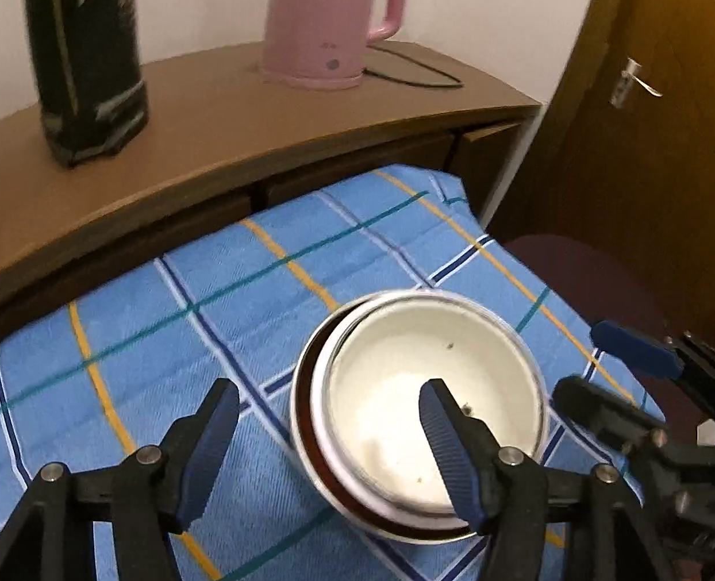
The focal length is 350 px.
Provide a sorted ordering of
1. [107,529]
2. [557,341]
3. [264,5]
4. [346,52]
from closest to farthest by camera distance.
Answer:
1. [107,529]
2. [557,341]
3. [346,52]
4. [264,5]

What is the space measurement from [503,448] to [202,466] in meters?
0.079

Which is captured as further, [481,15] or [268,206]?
[481,15]

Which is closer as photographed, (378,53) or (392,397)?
(392,397)

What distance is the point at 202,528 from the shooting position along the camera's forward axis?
0.139 m

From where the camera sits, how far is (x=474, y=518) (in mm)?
65

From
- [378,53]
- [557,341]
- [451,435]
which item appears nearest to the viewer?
[451,435]

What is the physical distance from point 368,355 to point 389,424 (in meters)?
0.040

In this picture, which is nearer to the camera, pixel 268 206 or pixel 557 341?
pixel 557 341

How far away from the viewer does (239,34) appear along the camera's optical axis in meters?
0.504

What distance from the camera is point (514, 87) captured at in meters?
0.687

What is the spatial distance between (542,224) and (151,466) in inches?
45.33

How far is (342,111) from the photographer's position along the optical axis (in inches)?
13.92

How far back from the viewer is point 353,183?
34.6 cm

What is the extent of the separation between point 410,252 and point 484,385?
14.2 cm

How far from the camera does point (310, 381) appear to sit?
14.6 centimetres

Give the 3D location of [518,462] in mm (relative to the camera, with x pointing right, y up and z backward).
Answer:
(41, -42, -74)

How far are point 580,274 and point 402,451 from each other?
589 millimetres

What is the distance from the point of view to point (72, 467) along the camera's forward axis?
0.432 ft

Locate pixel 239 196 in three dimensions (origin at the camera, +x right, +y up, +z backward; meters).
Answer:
(-0.104, 0.084, -0.295)

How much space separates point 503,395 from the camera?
17.4 cm

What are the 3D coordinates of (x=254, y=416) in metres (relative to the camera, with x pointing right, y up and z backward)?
(-0.058, -0.072, -0.186)

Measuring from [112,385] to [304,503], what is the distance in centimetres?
13.3
